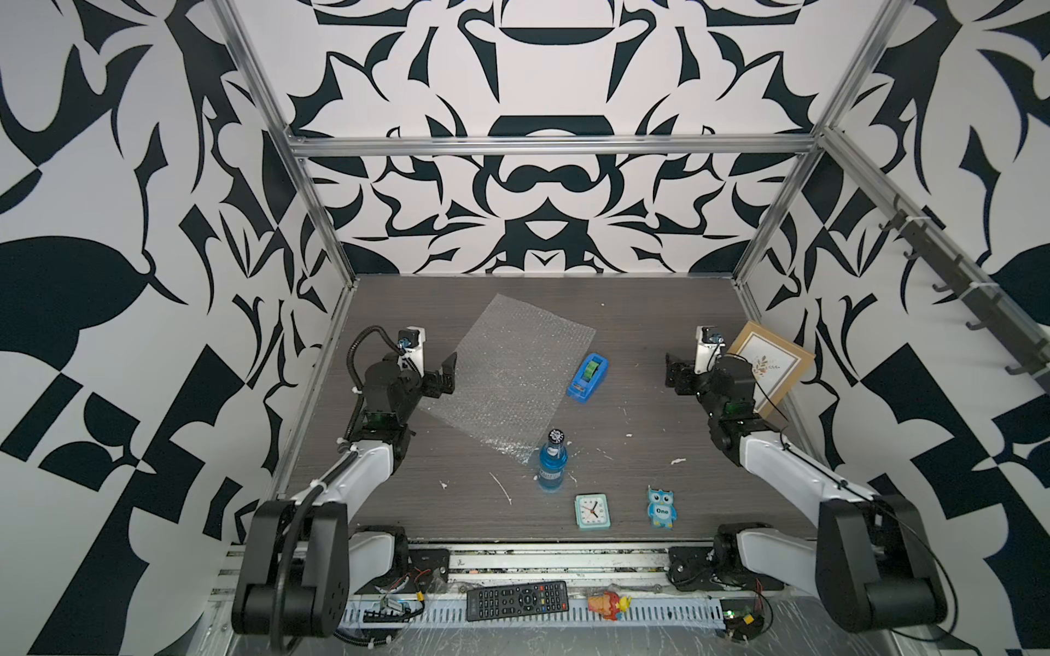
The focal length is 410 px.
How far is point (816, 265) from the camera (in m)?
0.96
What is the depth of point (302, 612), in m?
0.40
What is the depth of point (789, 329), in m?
1.03
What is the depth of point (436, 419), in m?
0.94
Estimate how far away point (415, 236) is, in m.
1.16
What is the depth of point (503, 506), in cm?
83.4
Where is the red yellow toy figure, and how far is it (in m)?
(613, 607), 0.691 m
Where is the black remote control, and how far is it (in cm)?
(547, 597), 71.9 cm
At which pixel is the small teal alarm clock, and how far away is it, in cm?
(592, 511), 80.2 cm
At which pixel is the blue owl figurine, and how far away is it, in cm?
(663, 512), 81.0 cm
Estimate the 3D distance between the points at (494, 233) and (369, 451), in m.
0.72
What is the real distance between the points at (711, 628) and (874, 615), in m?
0.38
